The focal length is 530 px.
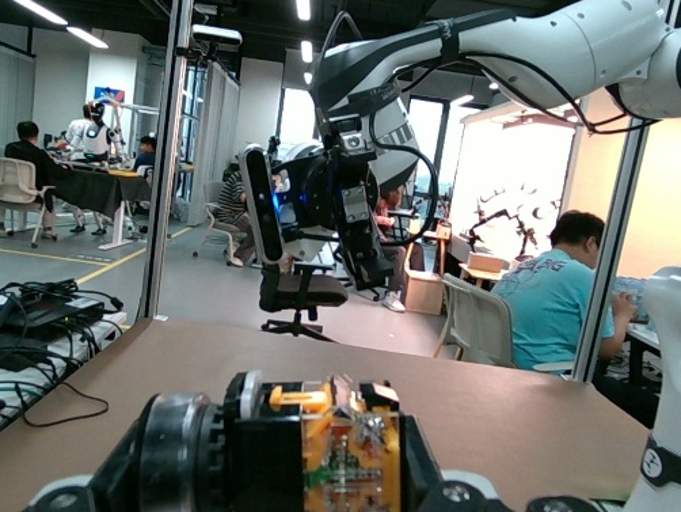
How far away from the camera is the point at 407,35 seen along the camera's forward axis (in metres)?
0.565

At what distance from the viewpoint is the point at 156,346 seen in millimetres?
1228

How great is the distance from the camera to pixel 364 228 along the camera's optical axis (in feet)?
1.752

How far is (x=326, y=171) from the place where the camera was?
55.6 centimetres

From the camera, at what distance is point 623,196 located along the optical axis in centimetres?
130.6

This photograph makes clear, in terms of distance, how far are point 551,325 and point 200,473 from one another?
1990 millimetres

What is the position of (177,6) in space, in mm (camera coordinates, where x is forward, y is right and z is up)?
(1253, -403, 616)

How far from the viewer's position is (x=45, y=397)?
0.909 metres

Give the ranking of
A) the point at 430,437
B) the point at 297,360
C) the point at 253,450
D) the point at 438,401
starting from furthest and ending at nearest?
the point at 297,360 > the point at 438,401 > the point at 430,437 > the point at 253,450

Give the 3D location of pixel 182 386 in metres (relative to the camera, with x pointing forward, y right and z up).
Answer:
(1.044, -0.317, -0.261)

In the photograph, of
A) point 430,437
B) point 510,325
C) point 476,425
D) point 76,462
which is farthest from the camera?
point 510,325

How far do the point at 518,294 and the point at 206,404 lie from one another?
2.044 meters

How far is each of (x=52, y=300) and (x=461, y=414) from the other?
99.4 centimetres

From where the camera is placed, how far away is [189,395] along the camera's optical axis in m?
0.142

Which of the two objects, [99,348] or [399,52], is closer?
[399,52]

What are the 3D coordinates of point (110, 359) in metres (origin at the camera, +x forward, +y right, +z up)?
(1.114, -0.497, -0.223)

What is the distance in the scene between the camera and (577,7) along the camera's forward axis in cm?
58.6

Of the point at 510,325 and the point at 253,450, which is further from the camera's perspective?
the point at 510,325

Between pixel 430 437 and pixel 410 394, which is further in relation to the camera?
pixel 410 394

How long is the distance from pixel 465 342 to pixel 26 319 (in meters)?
1.517

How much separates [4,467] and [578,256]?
209.4 cm

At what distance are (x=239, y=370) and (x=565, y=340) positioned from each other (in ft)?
4.173

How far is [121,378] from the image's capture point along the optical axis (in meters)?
1.034
